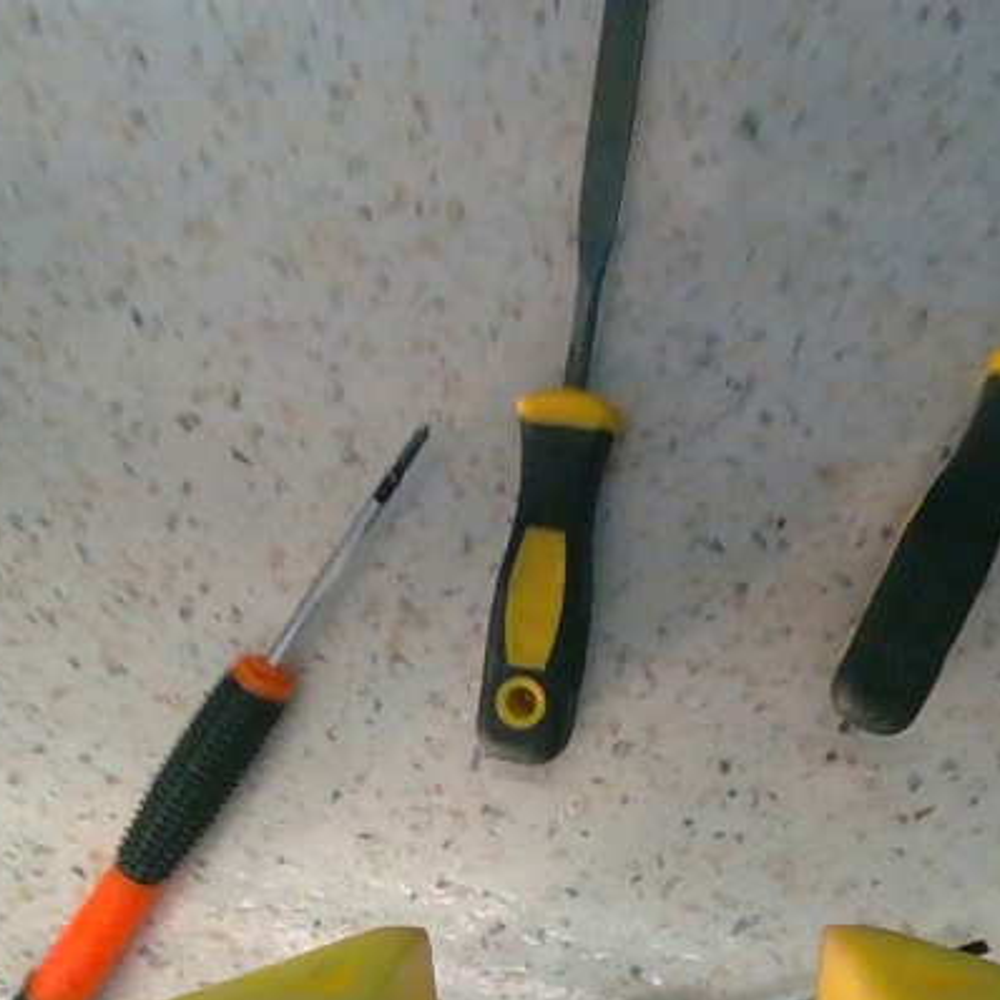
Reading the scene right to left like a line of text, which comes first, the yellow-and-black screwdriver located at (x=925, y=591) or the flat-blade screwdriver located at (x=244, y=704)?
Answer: the yellow-and-black screwdriver
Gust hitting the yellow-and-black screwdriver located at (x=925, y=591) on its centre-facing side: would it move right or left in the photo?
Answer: right
